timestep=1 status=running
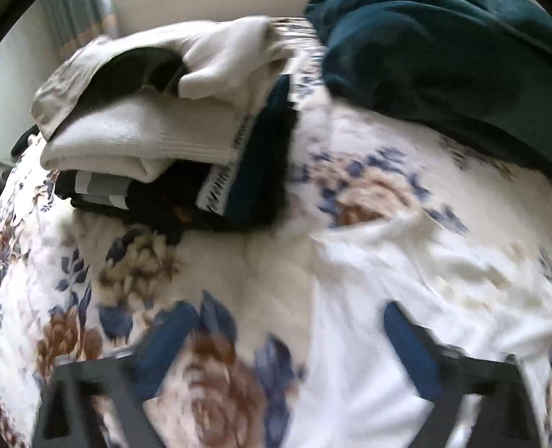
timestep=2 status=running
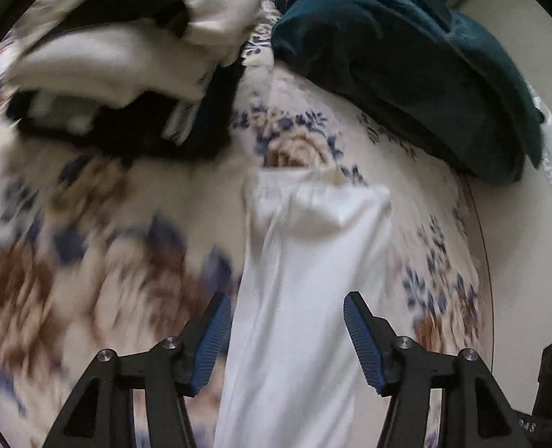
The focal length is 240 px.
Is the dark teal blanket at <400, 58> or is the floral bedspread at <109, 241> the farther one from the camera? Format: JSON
{"answer": "dark teal blanket"}
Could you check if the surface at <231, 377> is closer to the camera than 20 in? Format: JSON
{"answer": true}
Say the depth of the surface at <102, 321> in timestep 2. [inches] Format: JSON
{"answer_in": 6.5}
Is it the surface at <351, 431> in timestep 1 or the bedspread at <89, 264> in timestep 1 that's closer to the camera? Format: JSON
{"answer": "surface at <351, 431> in timestep 1"}
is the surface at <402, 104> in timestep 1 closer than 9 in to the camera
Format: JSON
{"answer": false}
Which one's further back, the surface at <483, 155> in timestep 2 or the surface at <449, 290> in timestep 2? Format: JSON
{"answer": "surface at <483, 155> in timestep 2"}
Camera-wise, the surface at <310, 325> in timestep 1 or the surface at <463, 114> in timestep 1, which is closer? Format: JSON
{"answer": "surface at <310, 325> in timestep 1"}
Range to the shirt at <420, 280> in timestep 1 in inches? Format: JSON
{"answer_in": 9.1}
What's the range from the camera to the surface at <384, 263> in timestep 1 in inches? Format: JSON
{"answer_in": 9.6}
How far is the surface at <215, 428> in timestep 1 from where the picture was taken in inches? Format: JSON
{"answer_in": 5.8}
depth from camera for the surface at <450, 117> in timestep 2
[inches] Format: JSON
{"answer_in": 15.6}
